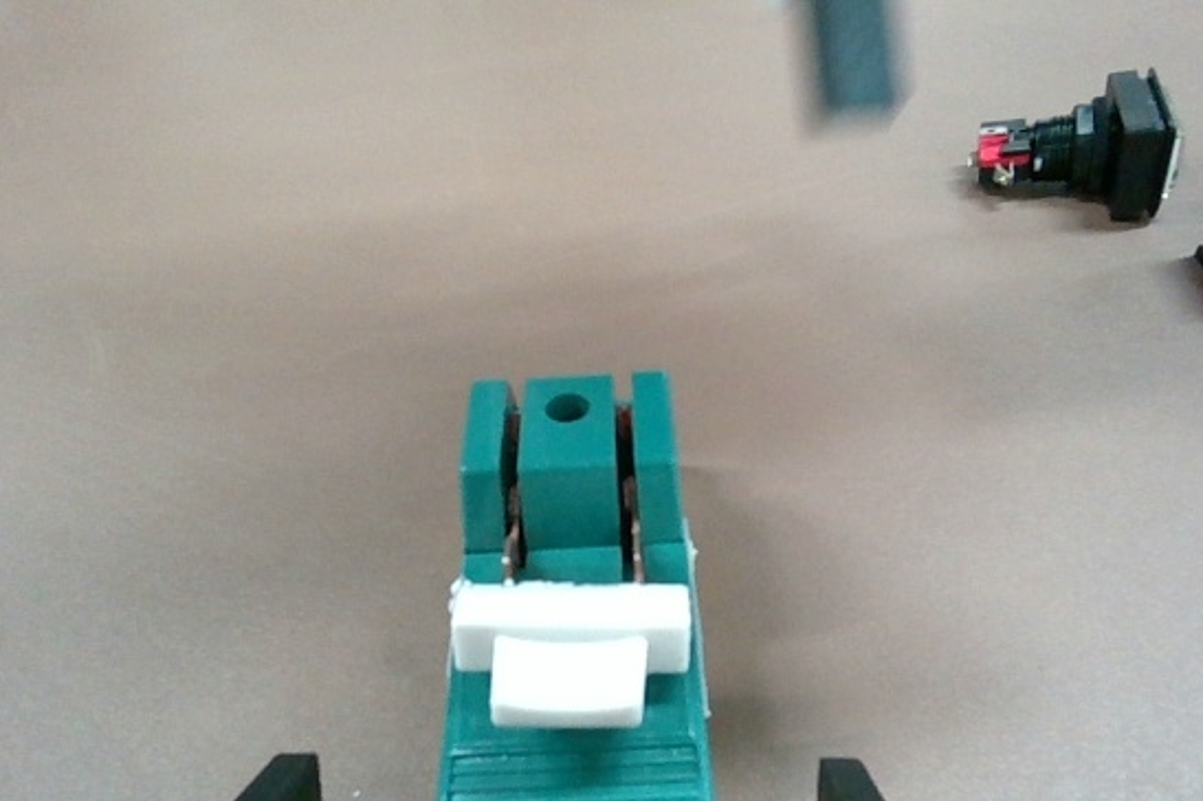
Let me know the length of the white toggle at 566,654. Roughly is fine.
Approximately 24 millimetres.
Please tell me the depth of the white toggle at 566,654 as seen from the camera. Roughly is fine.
Around 134 millimetres.
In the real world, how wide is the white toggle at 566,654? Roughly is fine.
Best guess: 14 millimetres.
